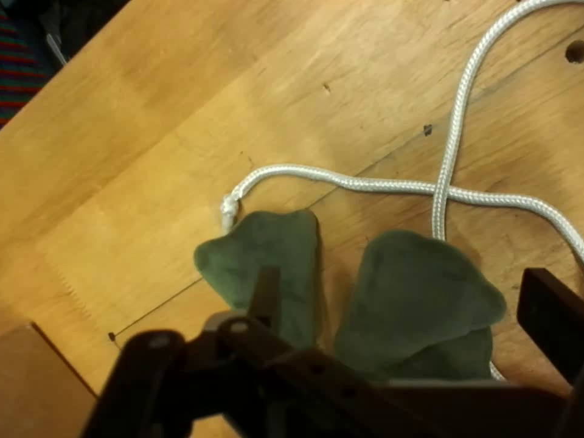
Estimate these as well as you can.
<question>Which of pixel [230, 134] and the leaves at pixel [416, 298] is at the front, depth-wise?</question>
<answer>The leaves at pixel [416, 298]</answer>
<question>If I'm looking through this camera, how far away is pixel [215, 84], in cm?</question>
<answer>23.7 cm</answer>
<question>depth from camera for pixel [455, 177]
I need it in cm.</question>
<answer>21.1 cm</answer>
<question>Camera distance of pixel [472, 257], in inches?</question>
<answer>8.5 in</answer>
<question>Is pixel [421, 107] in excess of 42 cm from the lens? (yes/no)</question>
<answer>No</answer>
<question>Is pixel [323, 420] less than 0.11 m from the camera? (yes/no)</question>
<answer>Yes</answer>
